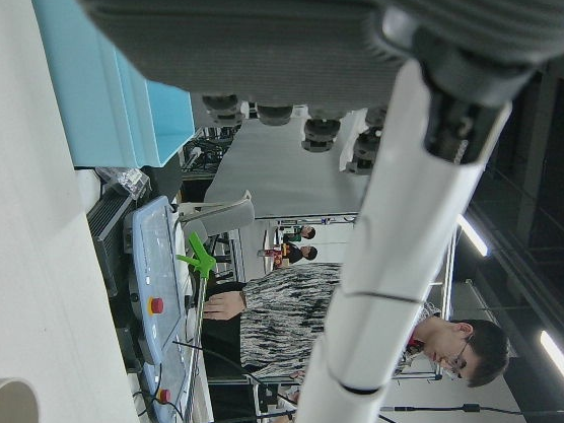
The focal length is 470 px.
the depth at point (x=297, y=7), in metres? Just the number.
0.075
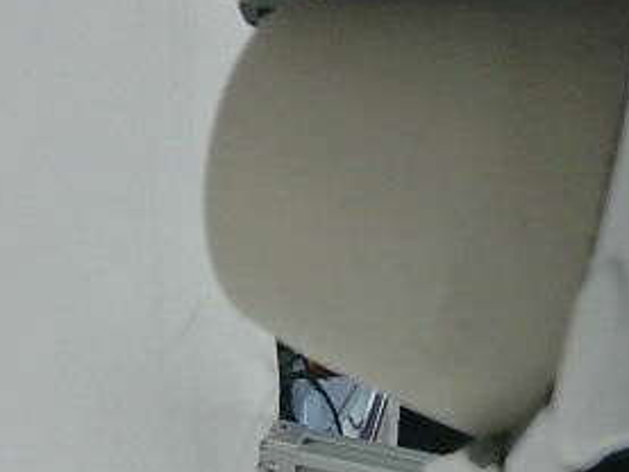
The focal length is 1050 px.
the depth at point (x=527, y=228), in metres? Just the number.
0.103
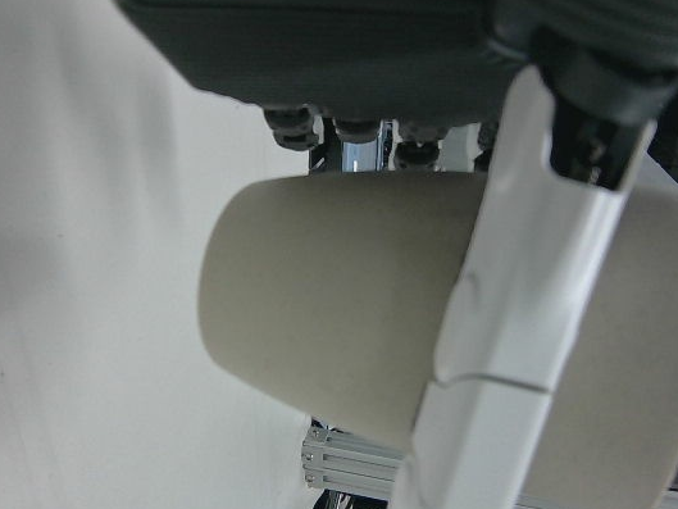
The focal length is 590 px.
the depth at point (x=208, y=286), in metres? Just the number.
0.144
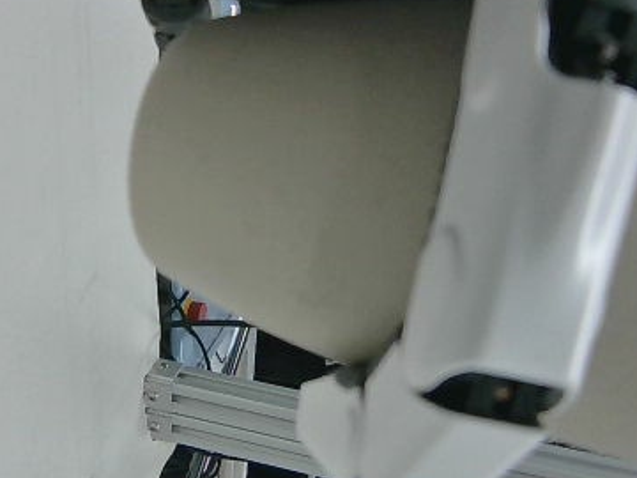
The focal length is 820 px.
the depth at point (x=186, y=386), in metres? Just the number.
0.685
